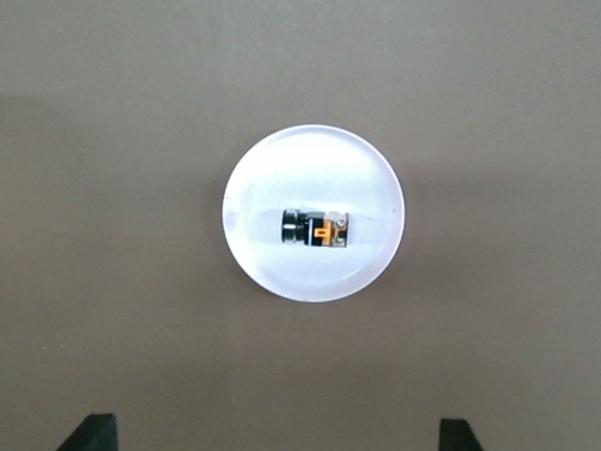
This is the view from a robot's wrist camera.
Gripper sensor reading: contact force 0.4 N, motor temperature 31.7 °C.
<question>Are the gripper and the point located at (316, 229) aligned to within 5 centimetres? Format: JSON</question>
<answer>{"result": true}</answer>
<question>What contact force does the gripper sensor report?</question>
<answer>0.4 N</answer>
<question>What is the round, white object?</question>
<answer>A plate</answer>
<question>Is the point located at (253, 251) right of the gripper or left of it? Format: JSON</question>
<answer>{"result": "left"}</answer>
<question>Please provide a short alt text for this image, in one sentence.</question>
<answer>A small component rests on a round dish against a plain brown surface, seen from above.</answer>
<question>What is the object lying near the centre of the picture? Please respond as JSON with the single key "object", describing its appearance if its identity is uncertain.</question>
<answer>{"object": "small black cylindrical component with an orange part and metal screws"}</answer>
